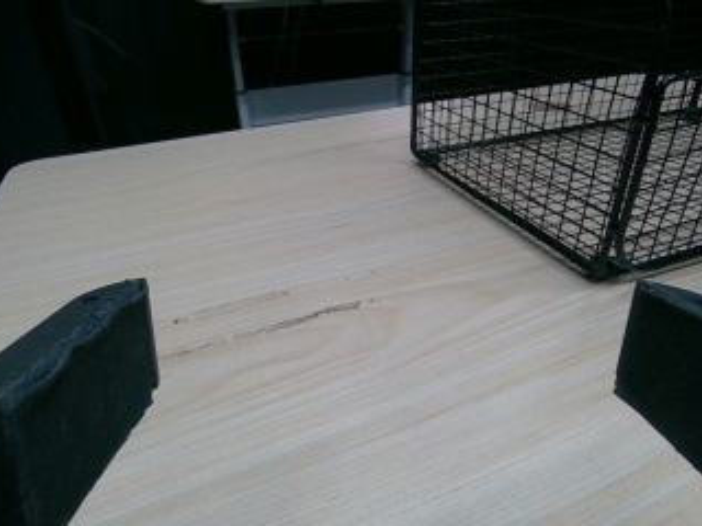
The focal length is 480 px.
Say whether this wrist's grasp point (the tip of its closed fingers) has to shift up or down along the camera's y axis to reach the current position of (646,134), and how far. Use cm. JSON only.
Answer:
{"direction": "up", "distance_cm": 6.1}

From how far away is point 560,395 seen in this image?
181 millimetres

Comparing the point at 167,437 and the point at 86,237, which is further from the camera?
the point at 86,237

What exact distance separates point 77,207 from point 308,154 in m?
0.201

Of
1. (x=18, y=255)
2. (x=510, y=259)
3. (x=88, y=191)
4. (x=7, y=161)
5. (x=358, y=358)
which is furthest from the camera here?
(x=7, y=161)

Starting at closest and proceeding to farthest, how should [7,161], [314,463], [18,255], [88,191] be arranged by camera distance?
[314,463]
[18,255]
[88,191]
[7,161]

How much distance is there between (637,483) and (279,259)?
20.0 centimetres

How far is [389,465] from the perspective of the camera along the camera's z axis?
0.519 feet

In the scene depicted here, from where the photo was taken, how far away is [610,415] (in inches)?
6.77

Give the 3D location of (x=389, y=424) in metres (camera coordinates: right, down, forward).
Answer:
(0.014, 0.059, 0.174)

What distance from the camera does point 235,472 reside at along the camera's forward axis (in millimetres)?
159

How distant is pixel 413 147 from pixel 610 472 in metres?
0.310

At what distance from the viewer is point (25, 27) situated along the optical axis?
1174 mm

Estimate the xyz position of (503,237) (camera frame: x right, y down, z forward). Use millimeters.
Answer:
(93, -15, 291)

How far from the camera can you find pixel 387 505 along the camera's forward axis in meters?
0.147

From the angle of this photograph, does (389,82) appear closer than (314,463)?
No

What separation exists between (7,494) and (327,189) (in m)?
0.332

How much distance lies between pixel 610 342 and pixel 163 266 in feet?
0.782

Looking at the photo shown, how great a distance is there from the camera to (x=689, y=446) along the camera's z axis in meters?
0.067

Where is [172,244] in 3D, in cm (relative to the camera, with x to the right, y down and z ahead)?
(-11.5, -1.2, 30.4)

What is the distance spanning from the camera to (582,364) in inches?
7.68

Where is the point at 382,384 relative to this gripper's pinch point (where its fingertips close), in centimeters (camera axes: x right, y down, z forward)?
(0.4, 4.2, 7.8)

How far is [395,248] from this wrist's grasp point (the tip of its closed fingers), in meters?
0.174

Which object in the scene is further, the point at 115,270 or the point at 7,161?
the point at 7,161

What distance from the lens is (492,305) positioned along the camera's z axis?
9.13 inches

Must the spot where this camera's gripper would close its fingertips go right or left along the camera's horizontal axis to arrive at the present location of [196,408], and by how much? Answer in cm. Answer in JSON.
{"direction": "left", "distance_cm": 6.9}

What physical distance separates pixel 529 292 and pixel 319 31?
4.904 feet
